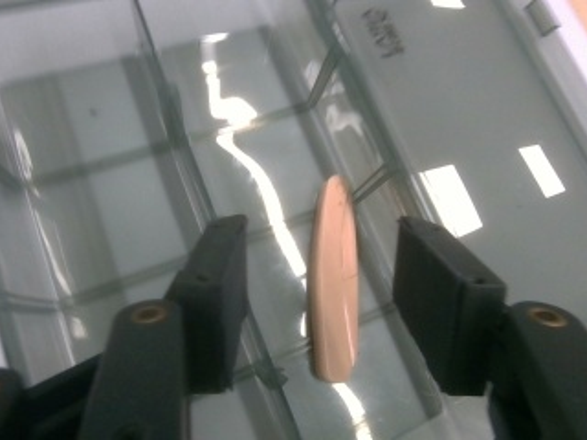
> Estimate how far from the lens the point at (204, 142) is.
16.9 cm.
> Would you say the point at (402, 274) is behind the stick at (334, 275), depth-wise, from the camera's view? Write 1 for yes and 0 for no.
0
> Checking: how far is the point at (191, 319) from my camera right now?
7.1 cm.
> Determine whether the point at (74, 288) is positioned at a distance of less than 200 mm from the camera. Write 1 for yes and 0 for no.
1
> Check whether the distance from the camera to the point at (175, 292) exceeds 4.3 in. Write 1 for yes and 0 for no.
0
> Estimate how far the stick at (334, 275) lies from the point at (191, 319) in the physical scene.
9.1 cm.
